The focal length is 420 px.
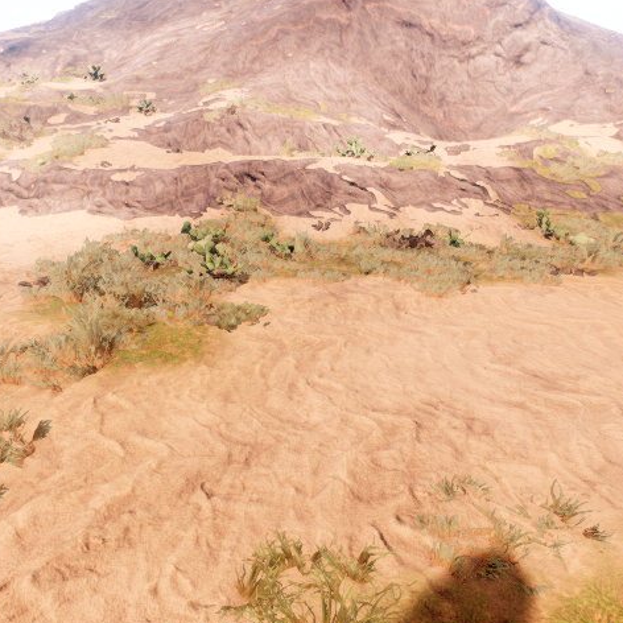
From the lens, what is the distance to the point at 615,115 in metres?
16.4

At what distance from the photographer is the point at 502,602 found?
55.5 inches

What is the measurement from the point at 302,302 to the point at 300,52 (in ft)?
51.8

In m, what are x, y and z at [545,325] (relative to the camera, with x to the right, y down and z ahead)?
(2.37, 0.16, 4.32)

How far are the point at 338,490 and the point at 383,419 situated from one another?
73 centimetres

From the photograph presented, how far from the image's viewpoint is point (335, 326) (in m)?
4.15

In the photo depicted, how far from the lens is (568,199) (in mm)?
11220

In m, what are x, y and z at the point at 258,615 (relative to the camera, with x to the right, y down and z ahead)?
(-0.16, 0.93, 1.21)

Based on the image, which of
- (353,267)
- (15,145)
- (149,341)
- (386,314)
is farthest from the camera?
(15,145)

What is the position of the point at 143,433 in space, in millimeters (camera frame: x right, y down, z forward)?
(-964, 707, 2348)

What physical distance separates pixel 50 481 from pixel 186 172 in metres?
10.2

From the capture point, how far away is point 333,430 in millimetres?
2392

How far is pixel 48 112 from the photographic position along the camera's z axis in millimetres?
15454

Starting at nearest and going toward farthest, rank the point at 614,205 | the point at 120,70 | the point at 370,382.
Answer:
the point at 370,382 → the point at 614,205 → the point at 120,70

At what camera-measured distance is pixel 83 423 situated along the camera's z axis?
2369 millimetres

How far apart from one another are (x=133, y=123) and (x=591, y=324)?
14.9 m

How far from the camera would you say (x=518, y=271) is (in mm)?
6170

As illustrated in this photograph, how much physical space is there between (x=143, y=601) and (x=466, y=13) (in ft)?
76.6

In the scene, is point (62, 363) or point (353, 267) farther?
point (353, 267)

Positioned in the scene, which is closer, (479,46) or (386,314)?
(386,314)

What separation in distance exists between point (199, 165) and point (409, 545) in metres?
11.1

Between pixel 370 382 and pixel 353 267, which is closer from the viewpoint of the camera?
pixel 370 382

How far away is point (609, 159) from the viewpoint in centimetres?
1285
